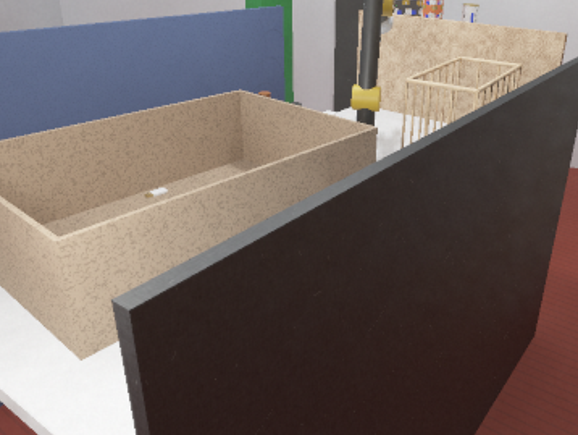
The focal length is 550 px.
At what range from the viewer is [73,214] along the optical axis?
1095 mm

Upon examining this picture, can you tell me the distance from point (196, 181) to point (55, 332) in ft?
1.712

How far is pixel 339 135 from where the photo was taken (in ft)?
3.588

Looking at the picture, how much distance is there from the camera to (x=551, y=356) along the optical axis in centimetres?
160.6

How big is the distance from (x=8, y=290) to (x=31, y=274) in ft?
0.440

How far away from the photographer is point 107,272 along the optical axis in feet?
2.353

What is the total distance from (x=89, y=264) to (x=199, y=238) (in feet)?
0.515

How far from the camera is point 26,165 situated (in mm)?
1006

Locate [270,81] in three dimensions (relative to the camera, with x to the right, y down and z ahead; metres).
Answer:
(-0.064, -0.485, 1.953)

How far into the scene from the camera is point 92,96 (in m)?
1.474

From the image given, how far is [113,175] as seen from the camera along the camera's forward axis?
1126 millimetres

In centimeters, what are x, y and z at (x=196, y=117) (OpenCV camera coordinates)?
(-19.8, -21.9, 121.5)

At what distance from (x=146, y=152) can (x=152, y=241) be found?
1.493 ft

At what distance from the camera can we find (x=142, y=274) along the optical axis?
0.756 m

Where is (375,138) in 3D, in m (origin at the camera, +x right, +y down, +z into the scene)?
(0.165, -0.152, 1.032)

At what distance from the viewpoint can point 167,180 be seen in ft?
3.991
